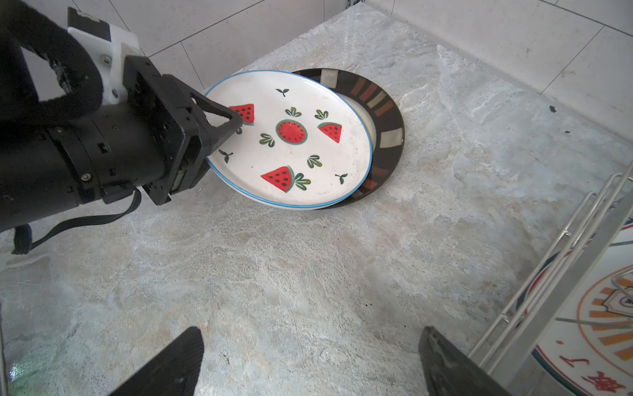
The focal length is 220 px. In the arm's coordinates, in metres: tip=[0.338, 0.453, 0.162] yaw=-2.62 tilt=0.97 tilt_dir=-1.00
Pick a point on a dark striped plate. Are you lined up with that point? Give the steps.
Dark striped plate: at (386, 113)
Spot straight below the gripper: (313, 342)
Offset right in the image ~ 0.107 m
Offset up in the image ~ 0.251 m
Image right, in the arm's axes = (cos(yaw), sin(yaw)) = (cos(-2.62), sin(-2.62)) = (-0.867, -0.498)
Image up, in the arm's axes = (-sin(yaw), cos(yaw)) = (0.498, -0.867)
Move = offset right * image right + offset up * image up = 0.107 * (-0.867, -0.498) + 0.251 * (0.498, -0.867) = (0.032, -0.271) m
New position = tip + move = (0.338, 0.453) + (0.032, -0.271) = (0.370, 0.182) m
Length of the move = sqrt(0.032**2 + (-0.271)**2) = 0.273 m
Lined up (within 0.02 m)? 0.273 >= 0.02, so no
